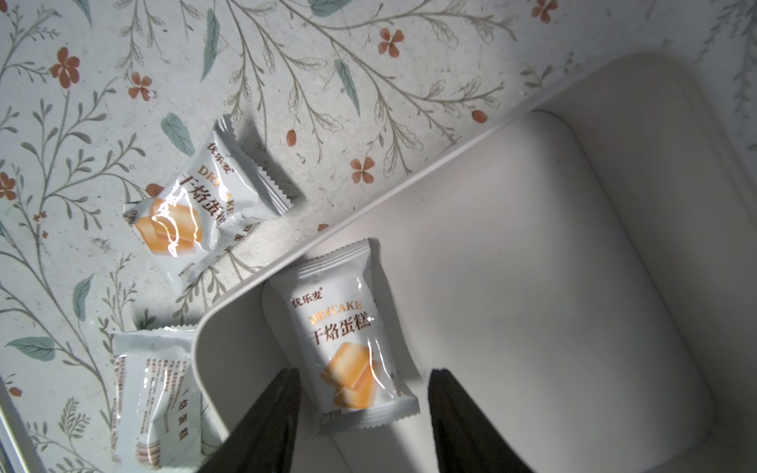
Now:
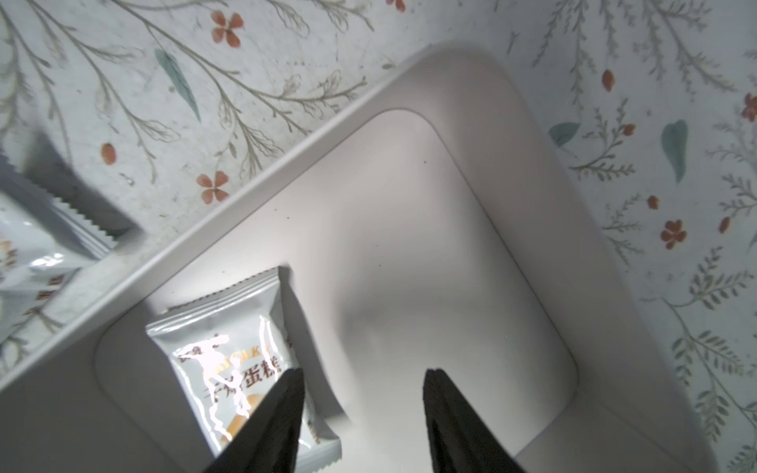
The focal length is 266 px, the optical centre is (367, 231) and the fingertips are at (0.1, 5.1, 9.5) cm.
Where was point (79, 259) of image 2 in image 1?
[270, 214]
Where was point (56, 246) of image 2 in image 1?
[259, 201]
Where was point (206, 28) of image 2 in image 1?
[374, 42]
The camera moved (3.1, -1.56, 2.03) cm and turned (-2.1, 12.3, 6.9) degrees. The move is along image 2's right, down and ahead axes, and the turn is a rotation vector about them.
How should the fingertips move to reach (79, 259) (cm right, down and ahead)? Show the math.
Same point in image 1: (270, 214)
Lens distortion: small
Corrected for the turn = (270, 214) rotated by (2.1, -12.3, -6.9) degrees = (196, 219)
Disparity in x = 196 − 79 = 117 px
Pixels from centre = 196 − 367 = -171 px
Depth = (focal length × move right − pixels from centre × move ahead) / disparity = (266 × 3.1 − (-171) × 2.03) / 117 = (824.6 − (-347.13)) / 117 = 1171.73 / 117 = 10.0 cm
Right of the camera = (x − centre x) × depth / focal length = (79 − 367) × 10.0 / 266 = -10.8 cm
Down from the camera = (y − centre y) × depth / focal length = (259 − 231) × 10.0 / 266 = 1.1 cm
From the fingertips = (right, down, depth) − fingertips = (-10.8, 1.1, 10.0) − (0.1, 5.1, 9.5) = (-10.9, -4.0, 0.5) cm
Between the fingers? no
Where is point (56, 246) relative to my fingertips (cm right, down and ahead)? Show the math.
Same point in image 1: (259, 201)
Lens distortion: small
Corrected for the turn = (259, 201) rotated by (2.1, -12.3, -6.9) degrees = (180, 205)
Disparity in x = 180 − 56 = 124 px
Pixels from centre = 180 − 367 = -187 px
Depth = (focal length × move right − pixels from centre × move ahead) / disparity = (266 × 3.1 − (-187) × 2.03) / 124 = (824.6 − (-379.61)) / 124 = 1204.21 / 124 = 9.7 cm
Right of the camera = (x − centre x) × depth / focal length = (56 − 367) × 9.7 / 266 = -11.3 cm
Down from the camera = (y − centre y) × depth / focal length = (246 − 231) × 9.7 / 266 = 0.5 cm
From the fingertips = (right, down, depth) − fingertips = (-11.3, 0.5, 9.7) − (0.1, 5.1, 9.5) = (-11.4, -4.6, 0.2) cm
Between the fingers? no
